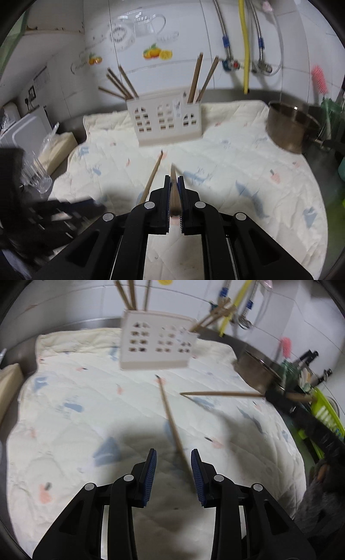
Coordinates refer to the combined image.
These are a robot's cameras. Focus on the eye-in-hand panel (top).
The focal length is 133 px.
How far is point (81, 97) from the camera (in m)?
0.456
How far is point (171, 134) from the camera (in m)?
0.366
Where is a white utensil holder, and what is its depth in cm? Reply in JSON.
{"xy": [167, 122], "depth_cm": 34.7}
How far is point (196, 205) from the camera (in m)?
0.078
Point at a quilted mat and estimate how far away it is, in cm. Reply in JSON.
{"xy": [248, 164], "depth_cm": 26.0}
